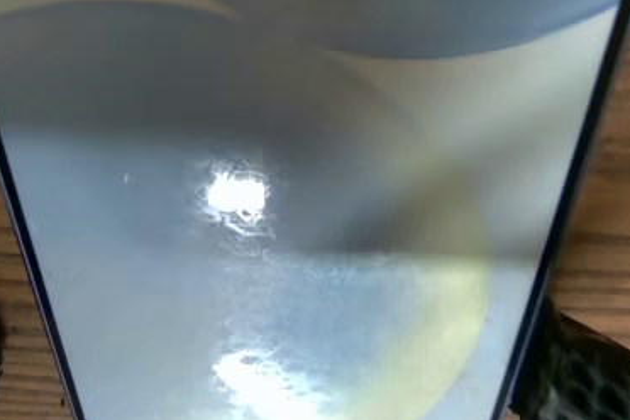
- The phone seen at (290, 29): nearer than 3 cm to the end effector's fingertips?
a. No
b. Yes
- a
